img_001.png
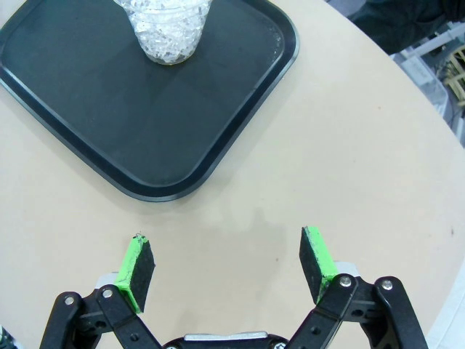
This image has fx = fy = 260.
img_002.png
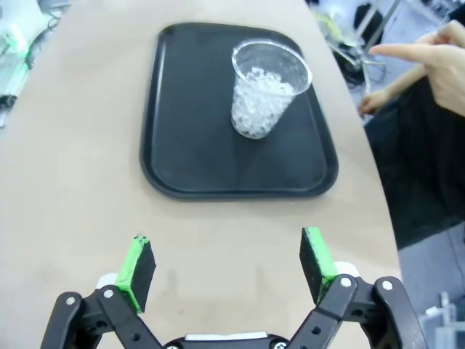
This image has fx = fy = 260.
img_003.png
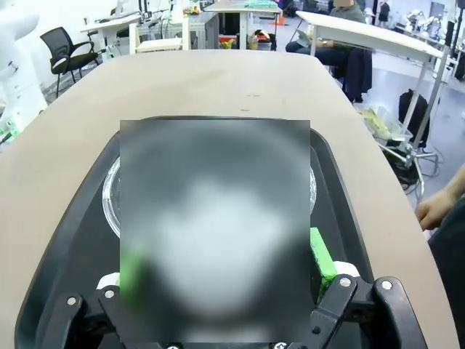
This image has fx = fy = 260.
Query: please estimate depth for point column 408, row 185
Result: 1558 mm
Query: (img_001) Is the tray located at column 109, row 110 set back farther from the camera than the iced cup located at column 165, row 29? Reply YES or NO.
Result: YES
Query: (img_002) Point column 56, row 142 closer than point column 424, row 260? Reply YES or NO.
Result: YES
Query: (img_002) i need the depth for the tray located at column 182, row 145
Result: 345 mm
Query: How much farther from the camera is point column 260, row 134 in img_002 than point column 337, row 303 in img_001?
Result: 282 mm
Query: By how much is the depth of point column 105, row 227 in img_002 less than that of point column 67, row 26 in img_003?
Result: 2071 mm
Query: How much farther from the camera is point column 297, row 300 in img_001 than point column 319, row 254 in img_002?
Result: 136 mm
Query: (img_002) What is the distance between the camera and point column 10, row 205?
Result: 261 mm
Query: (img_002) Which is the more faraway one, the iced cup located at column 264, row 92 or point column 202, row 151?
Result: point column 202, row 151
